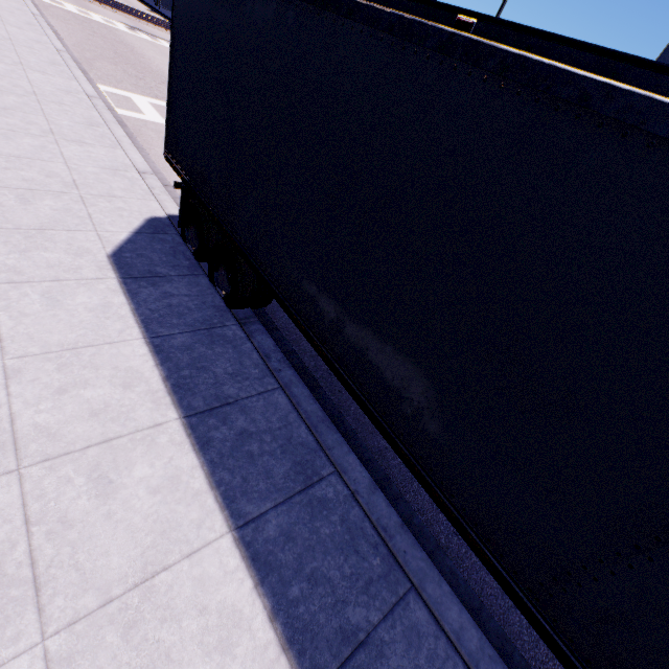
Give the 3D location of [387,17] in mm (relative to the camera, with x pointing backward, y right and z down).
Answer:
(-2367, 374, -2245)

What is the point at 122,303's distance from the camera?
439cm

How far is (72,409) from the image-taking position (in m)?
3.19

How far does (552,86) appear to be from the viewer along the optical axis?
5.74 feet

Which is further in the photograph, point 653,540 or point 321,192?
point 321,192

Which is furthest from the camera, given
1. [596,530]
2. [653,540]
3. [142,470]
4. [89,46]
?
[89,46]

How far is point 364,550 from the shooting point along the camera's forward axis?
10.5 feet

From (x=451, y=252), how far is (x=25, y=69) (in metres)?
13.8

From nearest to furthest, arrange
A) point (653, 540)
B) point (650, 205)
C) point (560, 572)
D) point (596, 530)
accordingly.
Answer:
point (650, 205)
point (653, 540)
point (596, 530)
point (560, 572)

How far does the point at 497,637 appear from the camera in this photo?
10.7 feet

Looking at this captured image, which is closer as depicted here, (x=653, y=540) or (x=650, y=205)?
(x=650, y=205)

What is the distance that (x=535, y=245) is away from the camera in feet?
6.35

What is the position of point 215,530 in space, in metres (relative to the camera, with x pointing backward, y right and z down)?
(-2.88, -1.02, 1.69)

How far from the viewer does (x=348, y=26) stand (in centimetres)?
264

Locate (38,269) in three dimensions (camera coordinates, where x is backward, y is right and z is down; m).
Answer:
(-4.29, -3.80, -0.84)

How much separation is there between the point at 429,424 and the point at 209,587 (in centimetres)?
213

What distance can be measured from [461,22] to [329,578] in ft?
13.8

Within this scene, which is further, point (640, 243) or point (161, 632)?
point (161, 632)

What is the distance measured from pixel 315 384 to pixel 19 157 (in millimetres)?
6789

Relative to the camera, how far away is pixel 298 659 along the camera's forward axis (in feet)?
8.12

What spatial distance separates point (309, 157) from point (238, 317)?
8.45 ft

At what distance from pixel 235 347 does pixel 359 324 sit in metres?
2.15

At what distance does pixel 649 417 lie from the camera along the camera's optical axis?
1.69 m
